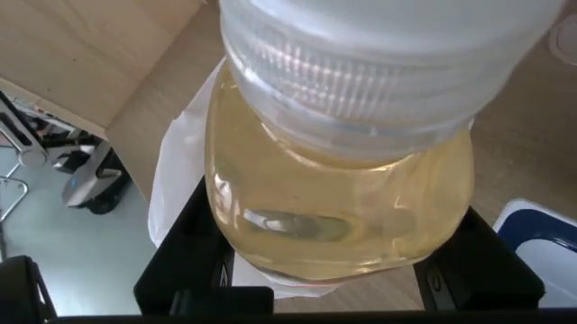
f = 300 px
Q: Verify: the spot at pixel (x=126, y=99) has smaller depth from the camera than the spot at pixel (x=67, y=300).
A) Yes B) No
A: A
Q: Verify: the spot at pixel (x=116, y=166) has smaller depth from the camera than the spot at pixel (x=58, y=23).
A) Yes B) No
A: B
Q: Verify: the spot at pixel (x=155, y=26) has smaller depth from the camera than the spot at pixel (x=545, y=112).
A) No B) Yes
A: A
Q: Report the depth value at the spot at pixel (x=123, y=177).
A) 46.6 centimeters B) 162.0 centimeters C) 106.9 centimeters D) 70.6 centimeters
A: B
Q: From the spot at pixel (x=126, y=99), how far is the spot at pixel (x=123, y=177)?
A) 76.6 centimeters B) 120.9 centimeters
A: B
